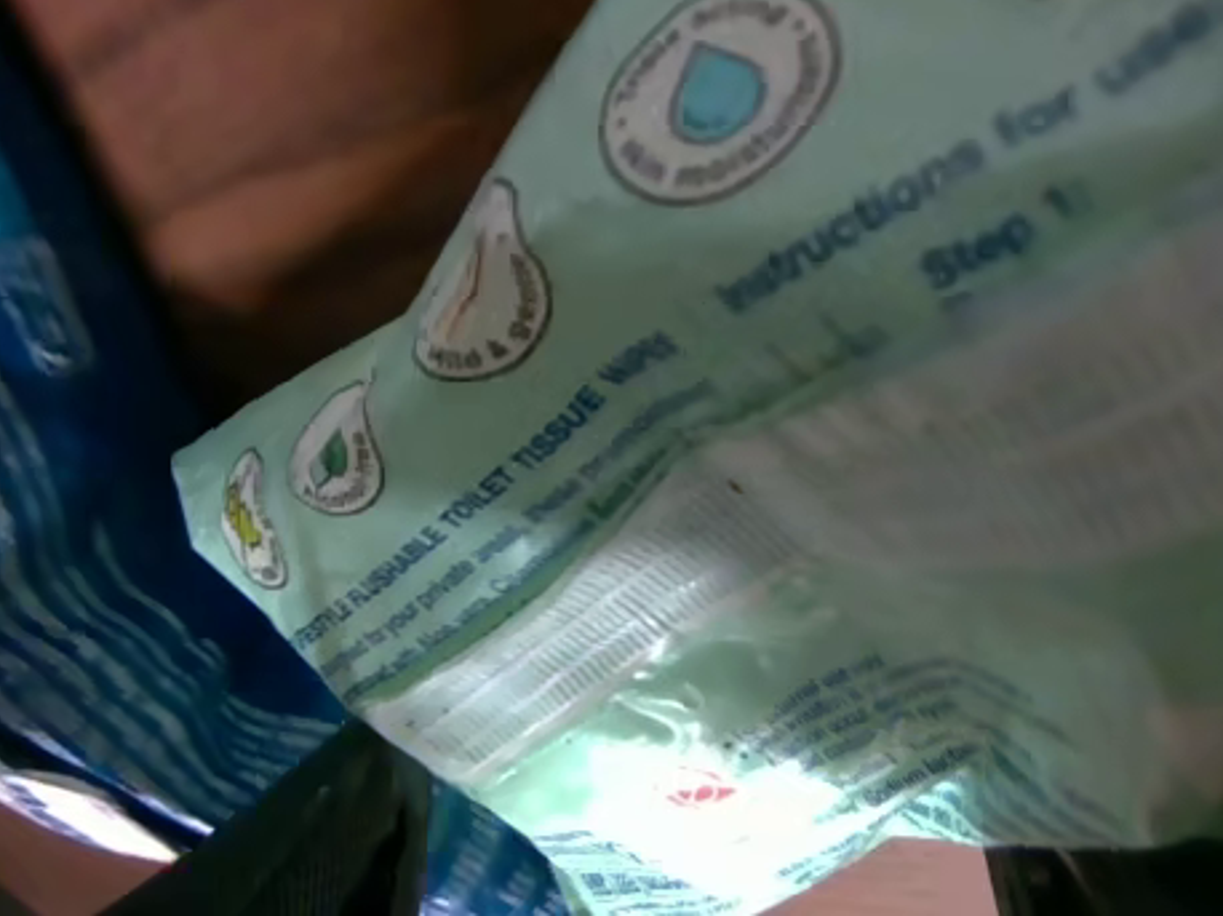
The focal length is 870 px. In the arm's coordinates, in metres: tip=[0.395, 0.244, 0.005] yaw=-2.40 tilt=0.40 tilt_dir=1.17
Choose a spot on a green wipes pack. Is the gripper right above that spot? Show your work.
Green wipes pack: at (898, 490)
Going straight down, the gripper lands at: (674, 749)
Gap right in the picture: about 0.019 m
Gap up in the picture: about 0.045 m
Picture right, in the arm's axes = (cos(yaw), sin(yaw)) = (cos(-2.40), sin(-2.40)) = (-0.737, -0.675)
Picture up, in the arm's axes = (-sin(yaw), cos(yaw)) = (0.675, -0.737)
Move = gap right * picture right + gap up * picture up = 0.019 * (-0.737, -0.675) + 0.045 * (0.675, -0.737) = (0.016, -0.046) m
Target = tip + move = (0.395, 0.244) + (0.016, -0.046) = (0.411, 0.198) m
Distance to move = sqrt(0.016^2 + (-0.046)^2) = 0.049 m
Lined up (within 0.02 m)? 0.049 >= 0.02, so no
